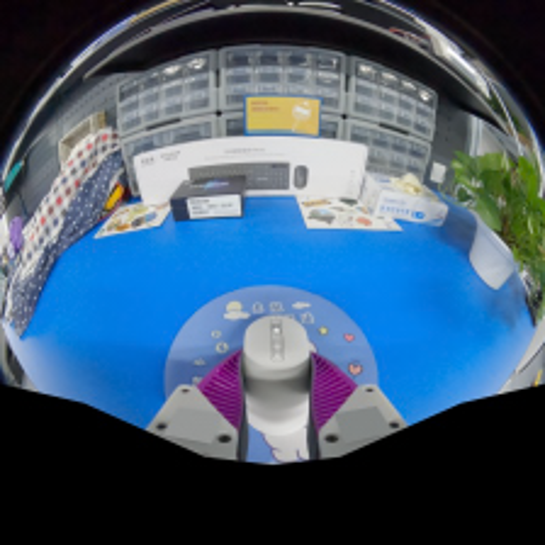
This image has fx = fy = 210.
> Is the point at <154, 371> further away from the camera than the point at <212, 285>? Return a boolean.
false
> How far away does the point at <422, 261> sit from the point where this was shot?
0.310 m
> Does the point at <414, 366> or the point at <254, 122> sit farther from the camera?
the point at <254, 122>
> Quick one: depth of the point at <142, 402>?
0.153 m
